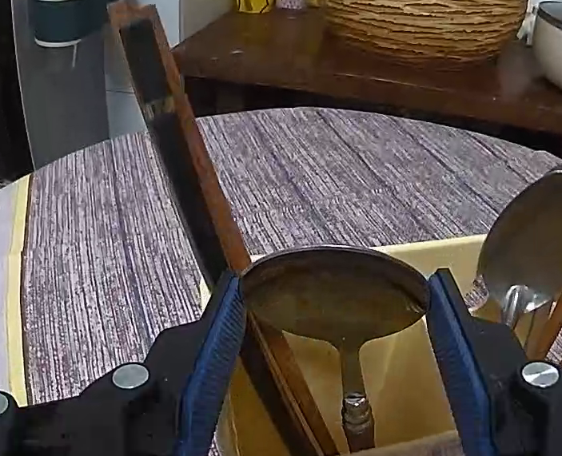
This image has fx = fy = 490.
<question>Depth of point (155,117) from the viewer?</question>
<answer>Approx. 112 millimetres</answer>
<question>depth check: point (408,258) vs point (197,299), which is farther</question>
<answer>Point (197,299)</answer>
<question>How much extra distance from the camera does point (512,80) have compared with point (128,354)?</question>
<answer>Approx. 414 millimetres</answer>
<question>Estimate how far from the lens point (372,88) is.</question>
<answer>Approx. 690 millimetres</answer>
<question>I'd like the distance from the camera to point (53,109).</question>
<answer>Approx. 728 millimetres</answer>
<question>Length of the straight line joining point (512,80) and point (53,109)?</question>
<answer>Approx. 758 millimetres</answer>
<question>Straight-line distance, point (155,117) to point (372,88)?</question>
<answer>Approx. 626 millimetres</answer>
